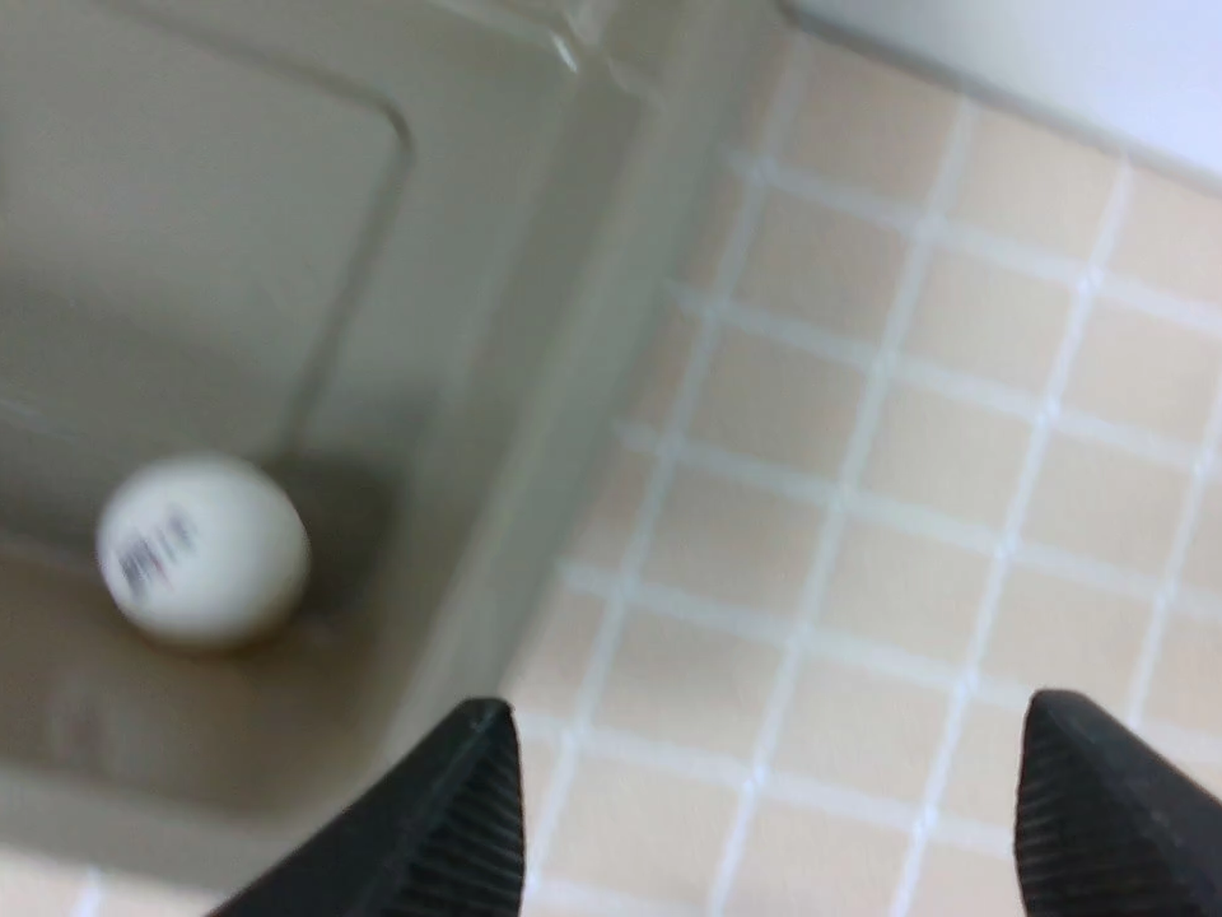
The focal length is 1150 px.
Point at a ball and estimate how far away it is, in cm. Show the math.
Pixel: (203, 539)
Edge pixels: (203, 455), (203, 648)
Size in pixels = 648 - 455 = 193 px
True size: about 4.1 cm
Distance = focal length * true size / size in pixels = 1150 * 4.1 / 193 = 24.4 cm
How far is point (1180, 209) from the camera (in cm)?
32.3
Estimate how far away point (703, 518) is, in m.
0.295
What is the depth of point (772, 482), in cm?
29.9
